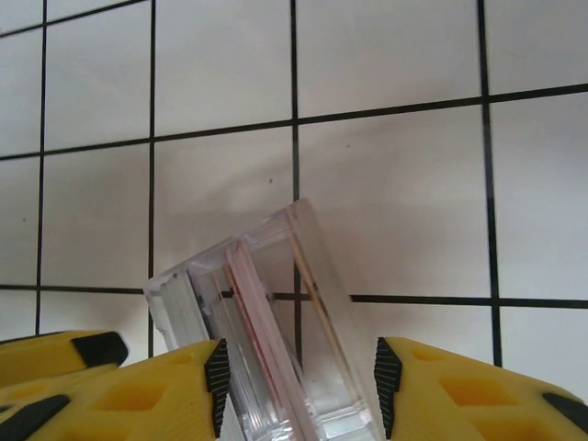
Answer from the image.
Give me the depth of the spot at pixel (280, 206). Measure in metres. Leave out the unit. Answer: 0.21
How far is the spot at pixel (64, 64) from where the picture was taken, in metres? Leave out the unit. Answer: 0.27
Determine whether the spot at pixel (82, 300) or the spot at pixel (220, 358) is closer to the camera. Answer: spot at pixel (220, 358)
